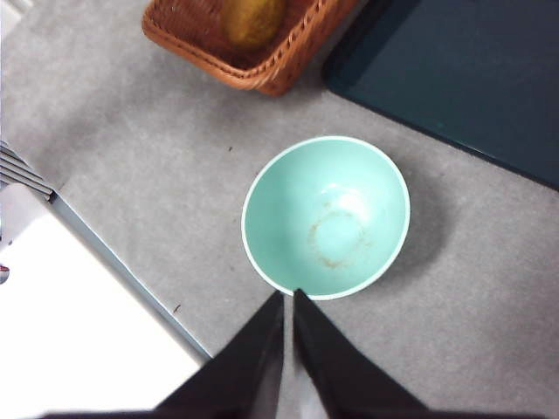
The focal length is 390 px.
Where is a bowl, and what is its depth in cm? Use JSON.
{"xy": [325, 223], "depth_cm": 32.7}
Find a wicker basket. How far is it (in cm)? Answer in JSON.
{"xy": [183, 26], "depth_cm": 43.7}
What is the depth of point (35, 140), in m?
0.503
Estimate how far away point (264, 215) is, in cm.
30.8
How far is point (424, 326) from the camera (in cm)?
27.7
